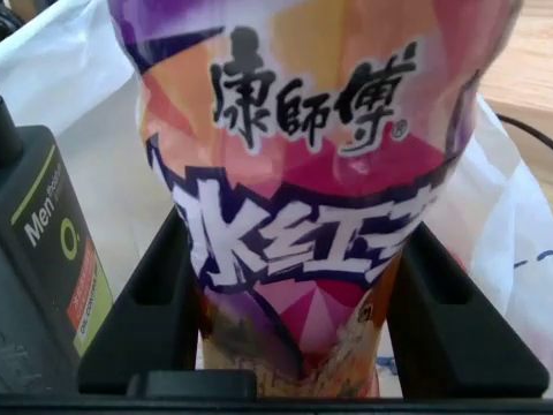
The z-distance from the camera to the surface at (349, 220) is 63 mm.
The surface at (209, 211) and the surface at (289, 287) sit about 23 mm from each other.
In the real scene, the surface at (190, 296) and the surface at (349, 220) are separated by 43 mm, point to point.
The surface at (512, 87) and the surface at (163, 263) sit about 415 mm from each other.
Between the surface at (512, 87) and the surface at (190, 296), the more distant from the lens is the surface at (512, 87).
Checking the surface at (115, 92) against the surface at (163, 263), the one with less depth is the surface at (163, 263).
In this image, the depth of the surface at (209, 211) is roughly 63 mm.
